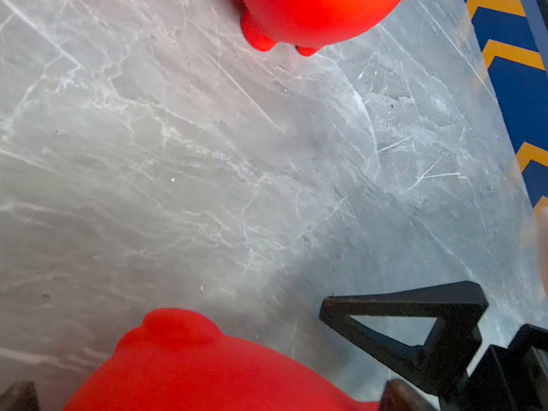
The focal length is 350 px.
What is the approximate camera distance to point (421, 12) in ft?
1.509

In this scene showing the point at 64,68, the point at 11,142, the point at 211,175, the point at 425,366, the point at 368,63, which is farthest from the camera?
the point at 368,63

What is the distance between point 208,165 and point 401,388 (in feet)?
0.427

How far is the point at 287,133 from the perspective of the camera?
0.790 ft

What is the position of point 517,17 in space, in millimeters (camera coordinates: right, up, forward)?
(365, 273, 619)

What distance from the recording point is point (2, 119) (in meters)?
0.122

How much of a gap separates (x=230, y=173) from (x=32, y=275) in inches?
4.35

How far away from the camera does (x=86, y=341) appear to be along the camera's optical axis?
12.9 centimetres

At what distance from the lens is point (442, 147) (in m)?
0.411

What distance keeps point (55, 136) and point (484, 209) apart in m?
0.455

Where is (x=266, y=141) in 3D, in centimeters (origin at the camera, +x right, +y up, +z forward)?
(-0.7, 3.8, 22.5)

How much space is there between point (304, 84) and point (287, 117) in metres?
0.036

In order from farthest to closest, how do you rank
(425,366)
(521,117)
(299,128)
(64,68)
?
1. (521,117)
2. (299,128)
3. (425,366)
4. (64,68)

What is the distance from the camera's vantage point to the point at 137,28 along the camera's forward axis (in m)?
0.174

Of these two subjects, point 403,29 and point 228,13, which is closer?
point 228,13

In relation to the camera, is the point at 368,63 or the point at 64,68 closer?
the point at 64,68

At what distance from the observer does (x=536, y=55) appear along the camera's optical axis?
0.612m

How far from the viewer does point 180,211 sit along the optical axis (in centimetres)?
17.1

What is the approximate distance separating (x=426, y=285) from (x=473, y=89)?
0.320 meters

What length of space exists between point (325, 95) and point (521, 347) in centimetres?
18.5

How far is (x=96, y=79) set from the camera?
0.502 ft

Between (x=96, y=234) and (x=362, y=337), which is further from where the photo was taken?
(x=362, y=337)

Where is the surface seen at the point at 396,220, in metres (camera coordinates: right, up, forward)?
(0.096, -0.011, 0.313)
